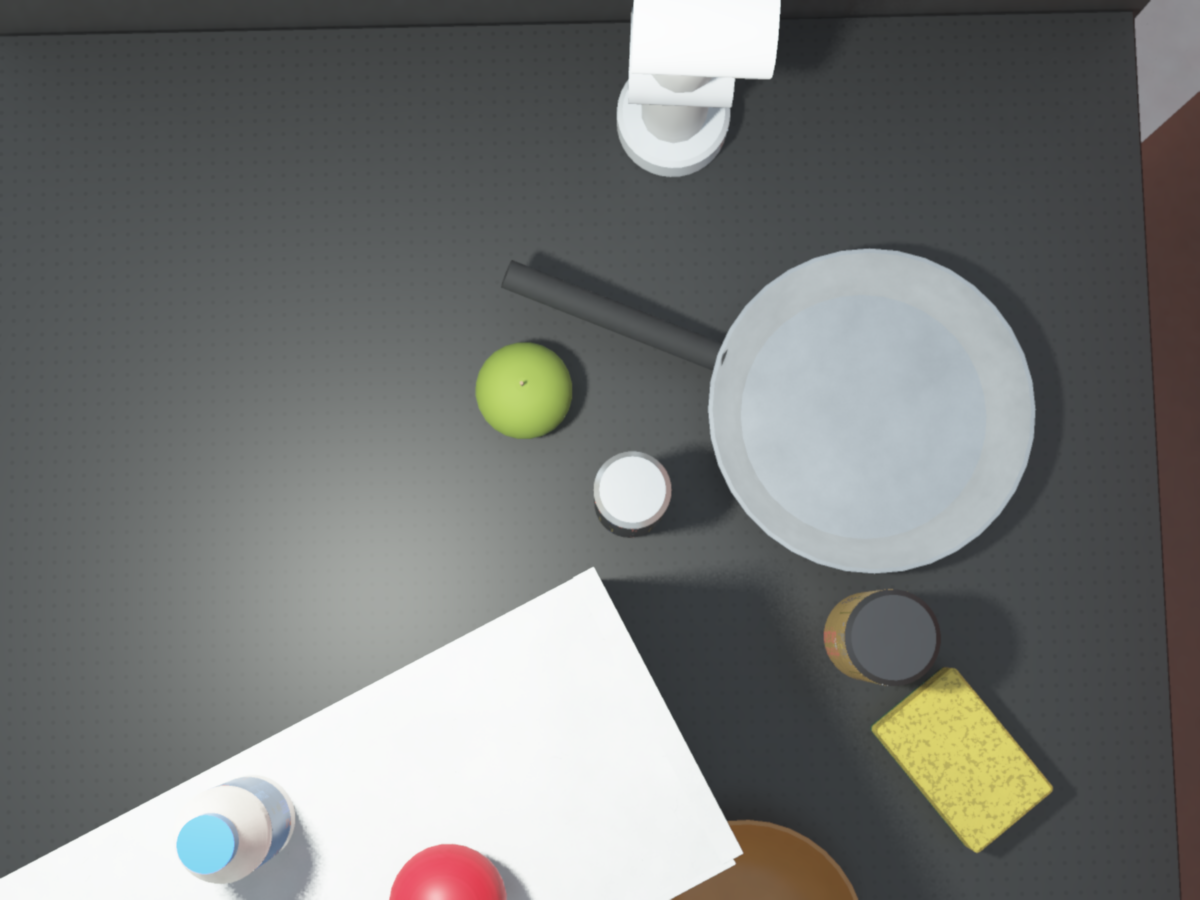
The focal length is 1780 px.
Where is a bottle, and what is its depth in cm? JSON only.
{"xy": [233, 828], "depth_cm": 93.0}
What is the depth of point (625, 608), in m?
1.338
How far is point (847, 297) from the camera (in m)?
1.357
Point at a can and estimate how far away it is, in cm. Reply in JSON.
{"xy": [631, 494], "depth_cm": 121.2}
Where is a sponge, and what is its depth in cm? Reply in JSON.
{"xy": [961, 758], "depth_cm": 128.8}
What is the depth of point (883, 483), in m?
1.343
